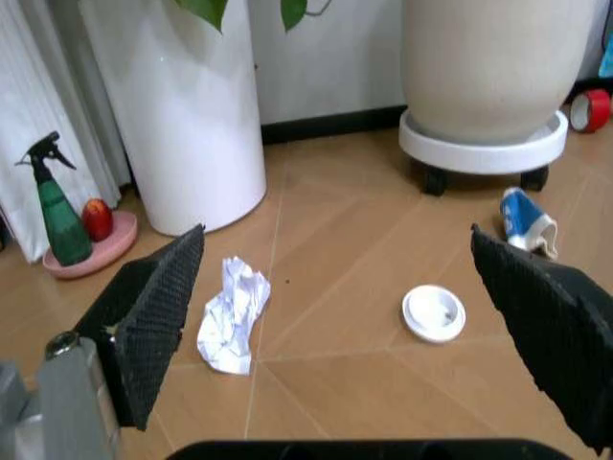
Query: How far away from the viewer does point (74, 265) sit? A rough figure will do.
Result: Around 70 centimeters.
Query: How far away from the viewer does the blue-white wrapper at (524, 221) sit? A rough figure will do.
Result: Around 59 centimeters.
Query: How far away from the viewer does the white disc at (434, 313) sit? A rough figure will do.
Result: Around 50 centimeters.
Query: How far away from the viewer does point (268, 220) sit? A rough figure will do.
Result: Around 80 centimeters.
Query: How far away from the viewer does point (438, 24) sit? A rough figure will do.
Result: Around 65 centimeters.
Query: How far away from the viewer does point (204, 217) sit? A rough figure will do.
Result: Around 77 centimeters.
